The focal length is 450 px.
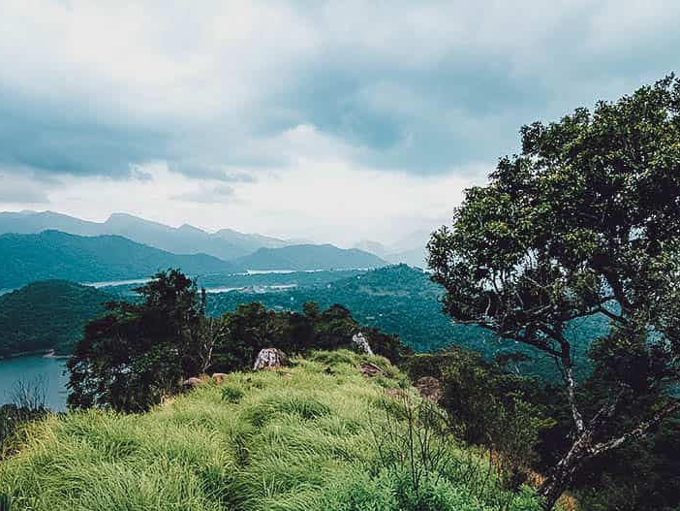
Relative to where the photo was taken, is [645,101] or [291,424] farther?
[645,101]

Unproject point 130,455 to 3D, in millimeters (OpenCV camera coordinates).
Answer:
(-2350, 2342, 5279)

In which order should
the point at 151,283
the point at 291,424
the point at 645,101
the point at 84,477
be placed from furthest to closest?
the point at 151,283 > the point at 645,101 > the point at 291,424 > the point at 84,477

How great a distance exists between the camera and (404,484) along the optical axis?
3356 millimetres

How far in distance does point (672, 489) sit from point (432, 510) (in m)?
24.6

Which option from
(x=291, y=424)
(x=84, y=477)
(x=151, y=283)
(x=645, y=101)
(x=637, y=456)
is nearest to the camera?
(x=84, y=477)

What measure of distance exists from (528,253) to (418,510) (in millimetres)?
6873

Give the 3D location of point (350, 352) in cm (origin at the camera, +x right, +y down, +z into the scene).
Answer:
(61, 460, 2025)

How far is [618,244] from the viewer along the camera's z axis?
8440mm

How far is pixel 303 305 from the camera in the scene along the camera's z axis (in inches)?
1279

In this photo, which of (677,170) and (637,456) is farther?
(637,456)

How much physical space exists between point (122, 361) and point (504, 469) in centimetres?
2469

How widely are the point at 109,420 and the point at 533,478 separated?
9.85 metres

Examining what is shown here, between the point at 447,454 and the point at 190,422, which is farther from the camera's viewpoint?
the point at 190,422

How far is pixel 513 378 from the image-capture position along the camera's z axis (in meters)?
18.7

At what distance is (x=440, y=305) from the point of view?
11.5 metres

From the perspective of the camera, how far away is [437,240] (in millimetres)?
9850

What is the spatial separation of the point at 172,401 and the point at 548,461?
20569 mm

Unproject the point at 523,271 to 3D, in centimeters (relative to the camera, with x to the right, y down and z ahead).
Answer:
(392, 38, 896)

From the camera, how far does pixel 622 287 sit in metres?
8.33

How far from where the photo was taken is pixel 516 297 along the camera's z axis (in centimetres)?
903

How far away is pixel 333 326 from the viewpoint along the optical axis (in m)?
29.8

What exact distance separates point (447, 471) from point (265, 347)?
1985cm
